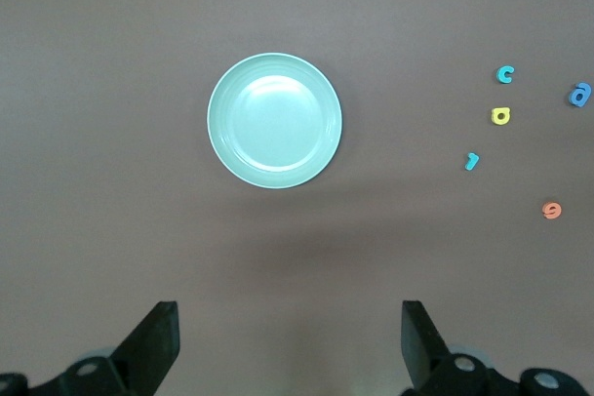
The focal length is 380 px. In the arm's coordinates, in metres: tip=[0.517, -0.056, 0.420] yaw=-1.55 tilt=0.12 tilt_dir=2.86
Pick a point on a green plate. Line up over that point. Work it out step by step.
Green plate: pixel (274, 118)
Going straight down, the gripper lands at: (317, 152)
Offset right in the image ≈ -0.064 m
Offset up in the image ≈ 0.052 m
Image right, in the arm's axes = (cos(yaw), sin(yaw)) = (cos(-1.55), sin(-1.55)) = (0.021, -1.000)
Image up, in the arm's axes = (-sin(yaw), cos(yaw)) = (1.000, 0.021)
Move = offset right · image right + offset up · image up = -0.064 · (0.021, -1.000) + 0.052 · (1.000, 0.021) = (0.051, 0.065) m
Target = tip + move = (0.517, -0.056) + (0.051, 0.065) = (0.568, 0.009) m
Distance to move = √(0.051² + 0.065²) = 0.083 m
Already lined up (within 0.02 m)? 0.083 ≥ 0.02, so no
